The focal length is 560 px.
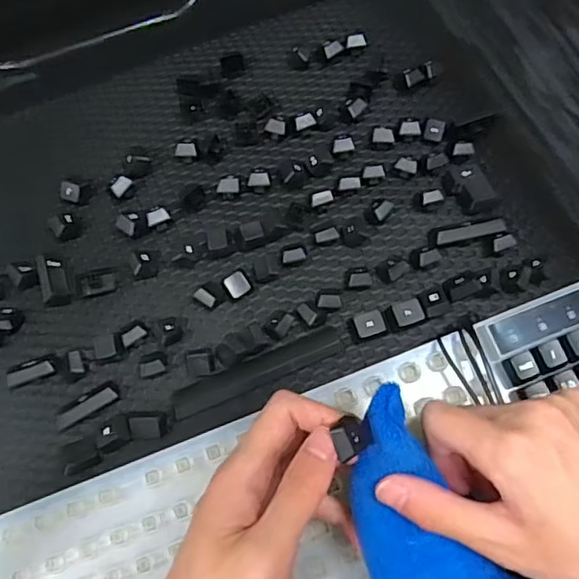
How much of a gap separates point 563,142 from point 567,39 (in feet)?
0.674

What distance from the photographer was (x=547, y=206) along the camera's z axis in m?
0.979

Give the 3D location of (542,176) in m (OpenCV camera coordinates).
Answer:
(0.436, -0.194, 0.972)

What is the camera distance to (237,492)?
0.810 feet

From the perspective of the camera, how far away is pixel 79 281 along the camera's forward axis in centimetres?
38.8

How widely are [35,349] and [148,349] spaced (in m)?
0.077

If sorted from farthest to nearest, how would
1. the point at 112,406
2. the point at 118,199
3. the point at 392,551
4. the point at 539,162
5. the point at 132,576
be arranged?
the point at 539,162, the point at 118,199, the point at 112,406, the point at 132,576, the point at 392,551

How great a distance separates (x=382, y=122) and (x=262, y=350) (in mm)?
202

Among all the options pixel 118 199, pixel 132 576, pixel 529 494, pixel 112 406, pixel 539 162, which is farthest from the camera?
pixel 539 162

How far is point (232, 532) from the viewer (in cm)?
23.6

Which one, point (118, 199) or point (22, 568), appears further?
point (118, 199)

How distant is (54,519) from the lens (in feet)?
1.070

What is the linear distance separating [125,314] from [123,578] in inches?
6.35

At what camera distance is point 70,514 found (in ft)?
1.072

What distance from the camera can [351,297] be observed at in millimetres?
387

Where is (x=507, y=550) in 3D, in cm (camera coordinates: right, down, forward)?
(9.7, 11.6, 25.1)

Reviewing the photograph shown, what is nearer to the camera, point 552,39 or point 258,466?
point 258,466

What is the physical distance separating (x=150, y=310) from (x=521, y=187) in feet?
2.717

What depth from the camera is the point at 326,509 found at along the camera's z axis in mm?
303

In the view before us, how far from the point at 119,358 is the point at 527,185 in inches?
33.71

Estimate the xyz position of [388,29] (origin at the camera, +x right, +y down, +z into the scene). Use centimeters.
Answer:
(8.1, -21.2, 46.1)

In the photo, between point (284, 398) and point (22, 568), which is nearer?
point (284, 398)

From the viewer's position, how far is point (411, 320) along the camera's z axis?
368 millimetres
